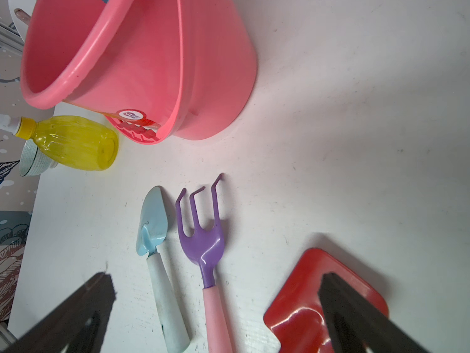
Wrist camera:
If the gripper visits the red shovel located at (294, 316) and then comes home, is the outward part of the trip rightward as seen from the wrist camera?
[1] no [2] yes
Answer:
2
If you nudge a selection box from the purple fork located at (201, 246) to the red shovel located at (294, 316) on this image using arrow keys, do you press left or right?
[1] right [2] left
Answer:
1
